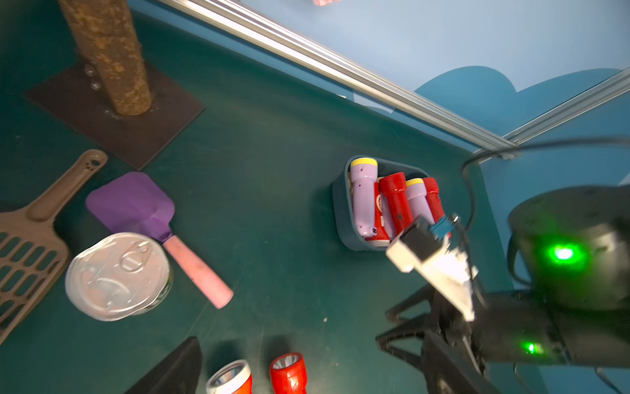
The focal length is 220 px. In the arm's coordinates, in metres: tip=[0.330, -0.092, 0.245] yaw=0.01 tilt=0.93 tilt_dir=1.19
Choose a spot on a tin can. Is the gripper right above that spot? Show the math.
Tin can: pixel (117, 276)
Where the gripper would land: (231, 311)
Gap right in the image: about -0.117 m
Gap up in the image: about 0.033 m
Image right, in the arm's axes = (cos(yaw), sin(yaw)) = (cos(0.01), sin(0.01)) = (1.000, 0.010)
Image up, in the arm's axes = (-sin(yaw), cos(yaw)) = (-0.010, 1.000)
Move = gap right * image right + gap up * image up = -0.117 * (1.000, 0.010) + 0.033 * (-0.010, 1.000) = (-0.117, 0.032) m
Goal = tip + move = (0.330, -0.092) + (-0.117, 0.032) = (0.213, -0.060) m
Distance to move = sqrt((-0.117)^2 + 0.032^2) = 0.121 m
Lined up (within 0.02 m)? 0.121 >= 0.02, so no
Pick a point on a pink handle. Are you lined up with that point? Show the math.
Pink handle: pixel (199, 273)
Where the gripper would land: (231, 311)
Gap right in the image: about -0.047 m
Gap up in the image: about 0.041 m
Image right, in the arm's axes = (cos(yaw), sin(yaw)) = (cos(0.01), sin(0.01)) = (1.000, 0.010)
Image up, in the arm's axes = (-sin(yaw), cos(yaw)) = (-0.010, 1.000)
Move = gap right * image right + gap up * image up = -0.047 * (1.000, 0.010) + 0.041 * (-0.010, 1.000) = (-0.047, 0.041) m
Goal = tip + move = (0.330, -0.092) + (-0.047, 0.041) = (0.283, -0.051) m
Distance to move = sqrt((-0.047)^2 + 0.041^2) = 0.062 m
Lined up (within 0.02 m)? 0.062 >= 0.02, so no
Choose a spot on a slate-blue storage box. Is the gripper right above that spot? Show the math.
Slate-blue storage box: pixel (341, 218)
Where the gripper would land: (231, 311)
Gap right in the image: about 0.154 m
Gap up in the image: about 0.129 m
Image right, in the arm's axes = (cos(yaw), sin(yaw)) = (cos(0.01), sin(0.01)) = (1.000, 0.010)
Image up, in the arm's axes = (-sin(yaw), cos(yaw)) = (-0.010, 1.000)
Move = gap right * image right + gap up * image up = 0.154 * (1.000, 0.010) + 0.129 * (-0.010, 1.000) = (0.153, 0.131) m
Goal = tip + move = (0.330, -0.092) + (0.153, 0.131) = (0.483, 0.039) m
Distance to move = sqrt(0.153^2 + 0.131^2) = 0.201 m
Lined up (within 0.02 m)? 0.201 >= 0.02, so no
